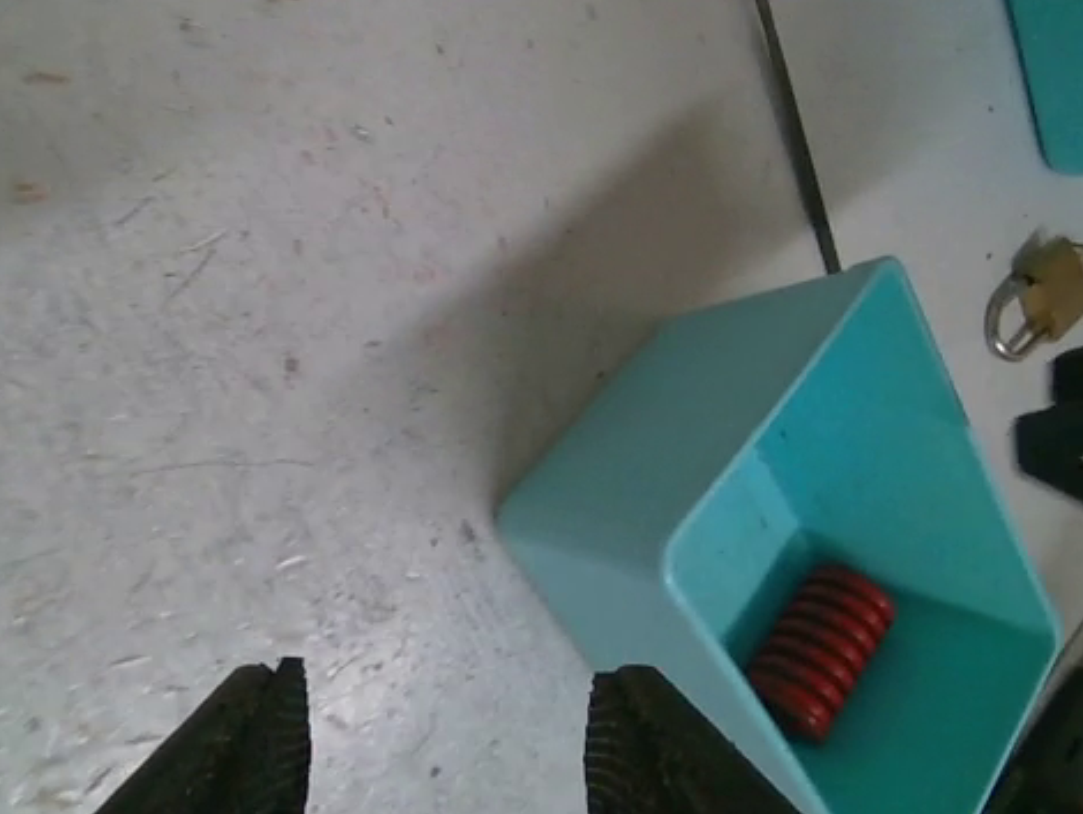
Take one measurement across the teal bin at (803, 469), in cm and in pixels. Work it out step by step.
Actual size ≈ 15.1 cm
Edge pixels: (621, 372), (1039, 682)
Size in the image = √((1039 - 621)² + (682 - 372)²) = 520 px
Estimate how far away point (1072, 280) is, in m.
0.399
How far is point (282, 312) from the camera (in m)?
0.211
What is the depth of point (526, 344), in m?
0.249
